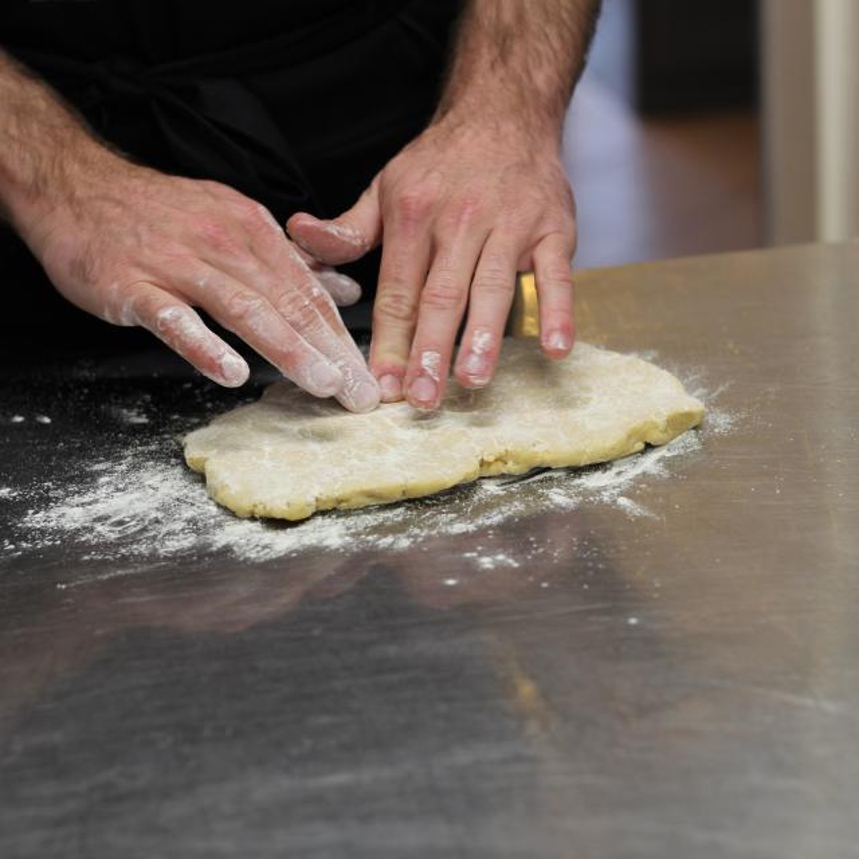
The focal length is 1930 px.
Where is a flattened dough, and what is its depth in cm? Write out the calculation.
Pixel: (446, 440)
Edges: (196, 469), (695, 400)
Size in pixels = √((695 - 196)² + (469 - 400)²) = 504 px
Physical size ≈ 24.0 cm
Distance from the camera = focal length · physical size / size in pixels = 1930 · 24.0 / 504 = 91.9 cm
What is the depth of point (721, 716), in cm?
71.1
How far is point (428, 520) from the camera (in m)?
0.87
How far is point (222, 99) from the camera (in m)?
1.08
